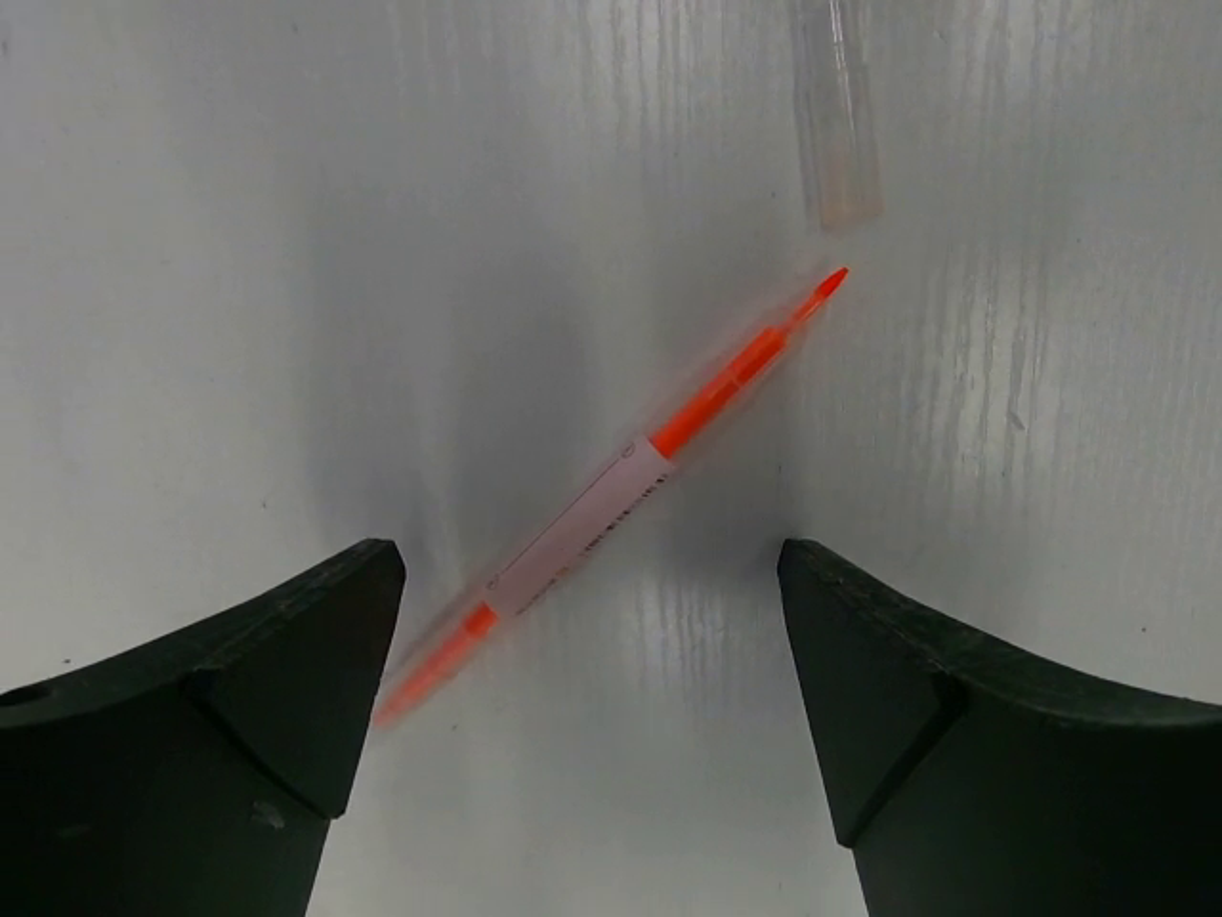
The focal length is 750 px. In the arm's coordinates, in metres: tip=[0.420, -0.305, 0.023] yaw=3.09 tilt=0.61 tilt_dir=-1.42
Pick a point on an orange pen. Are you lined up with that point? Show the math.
Orange pen: at (642, 467)
Where the gripper would land if lowered vertically: (588, 547)
Error right in the image ≈ 0.010 m
Error up in the image ≈ 0.018 m
Image right, in the arm's axes = (cos(yaw), sin(yaw)) = (cos(3.09), sin(3.09)) = (-0.999, 0.052)
Image up, in the arm's axes = (-sin(yaw), cos(yaw)) = (-0.052, -0.999)
Move = error right * image right + error up * image up = 0.010 * (-0.999, 0.052) + 0.018 * (-0.052, -0.999) = (-0.011, -0.017) m
Target = tip + move = (0.420, -0.305) + (-0.011, -0.017) = (0.409, -0.322) m
Length of the move = sqrt((-0.011)^2 + (-0.017)^2) = 0.02025 m
Lined up (within 0.02 m)? 0.02025 >= 0.02, so no
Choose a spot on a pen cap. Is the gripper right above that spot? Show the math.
Pen cap: at (837, 148)
Where the gripper would land if lowered vertically: (588, 547)
Error right in the image ≈ 0.043 m
Error up in the image ≈ 0.073 m
Image right, in the arm's axes = (cos(yaw), sin(yaw)) = (cos(3.09), sin(3.09)) = (-0.999, 0.052)
Image up, in the arm's axes = (-sin(yaw), cos(yaw)) = (-0.052, -0.999)
Move = error right * image right + error up * image up = 0.043 * (-0.999, 0.052) + 0.073 * (-0.052, -0.999) = (-0.047, -0.071) m
Target = tip + move = (0.420, -0.305) + (-0.047, -0.071) = (0.373, -0.376) m
Length of the move = sqrt((-0.047)^2 + (-0.071)^2) = 0.085 m
Lined up (within 0.02 m)? 0.085 >= 0.02, so no
